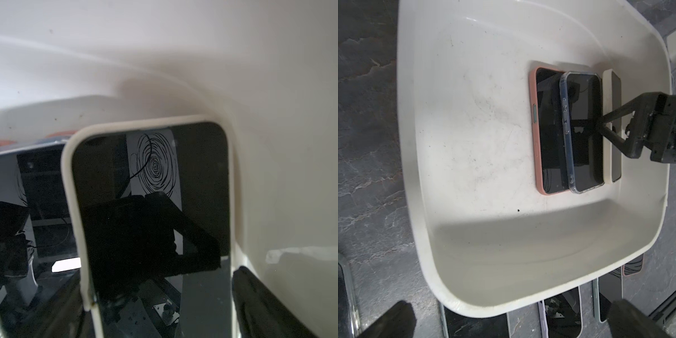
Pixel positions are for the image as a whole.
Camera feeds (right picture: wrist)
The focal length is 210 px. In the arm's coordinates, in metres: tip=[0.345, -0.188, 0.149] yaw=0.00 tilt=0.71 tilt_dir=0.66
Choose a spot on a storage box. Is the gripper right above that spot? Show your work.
Storage box: at (472, 136)
Where the gripper would land: (433, 237)
Gap right in the picture ≈ 0.042 m
Gap up in the picture ≈ 0.096 m
Picture right, in the arm's axes = (cos(yaw), sin(yaw)) = (cos(0.00), sin(0.00)) = (1.000, 0.000)
Picture up, in the arm's axes = (-sin(yaw), cos(yaw)) = (0.000, 1.000)
Move = gap right × picture right + gap up × picture up = 0.042 × (1.000, 0.000) + 0.096 × (0.000, 1.000) = (0.042, 0.096) m
Goal = tip + move = (0.345, -0.188) + (0.042, 0.096) = (0.387, -0.092) m
Distance to move = √(0.042² + 0.096²) = 0.105 m
Lined up (within 0.02 m)? 0.105 ≥ 0.02, so no
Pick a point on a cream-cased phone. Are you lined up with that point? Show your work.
Cream-cased phone: at (607, 94)
Where the gripper would land: (433, 237)
Gap right in the picture ≈ 0.228 m
Gap up in the picture ≈ 0.162 m
Picture right, in the arm's axes = (cos(yaw), sin(yaw)) = (cos(0.00), sin(0.00)) = (1.000, 0.000)
Picture up, in the arm's axes = (-sin(yaw), cos(yaw)) = (0.000, 1.000)
Move = gap right × picture right + gap up × picture up = 0.228 × (1.000, 0.000) + 0.162 × (0.000, 1.000) = (0.228, 0.162) m
Goal = tip + move = (0.345, -0.188) + (0.228, 0.162) = (0.573, -0.026) m
Distance to move = √(0.228² + 0.162²) = 0.280 m
Lined up (within 0.02 m)? 0.280 ≥ 0.02, so no
